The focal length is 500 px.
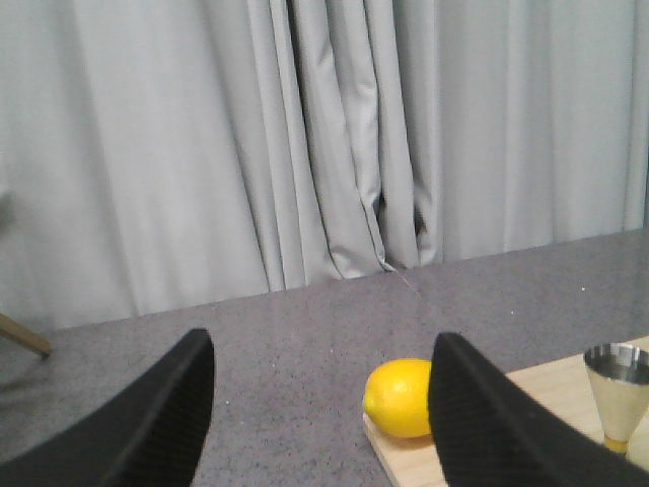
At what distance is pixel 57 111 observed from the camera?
0.640 meters

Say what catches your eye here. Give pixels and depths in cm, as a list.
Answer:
- lemon [402, 398]: 40.9 cm
- jigger [619, 392]: 31.7 cm

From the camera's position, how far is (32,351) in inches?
24.40

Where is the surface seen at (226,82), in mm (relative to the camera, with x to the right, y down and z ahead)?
(-138, -196, 701)

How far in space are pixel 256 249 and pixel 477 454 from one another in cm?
68.7

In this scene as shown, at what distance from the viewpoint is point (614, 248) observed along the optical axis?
830 millimetres

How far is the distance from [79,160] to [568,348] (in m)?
0.650

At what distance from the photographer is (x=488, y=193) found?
83.4cm

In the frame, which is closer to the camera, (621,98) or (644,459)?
(644,459)

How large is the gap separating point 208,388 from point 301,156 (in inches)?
24.24

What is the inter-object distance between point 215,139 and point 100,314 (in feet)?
0.999

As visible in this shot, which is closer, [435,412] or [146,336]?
[435,412]

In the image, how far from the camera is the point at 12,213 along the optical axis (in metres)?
0.649

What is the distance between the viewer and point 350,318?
683 millimetres

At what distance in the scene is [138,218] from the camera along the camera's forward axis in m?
0.725

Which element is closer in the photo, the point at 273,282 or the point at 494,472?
the point at 494,472

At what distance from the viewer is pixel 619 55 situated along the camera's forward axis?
0.792 m

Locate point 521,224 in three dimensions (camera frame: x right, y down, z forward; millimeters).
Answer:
(331, 3, 846)
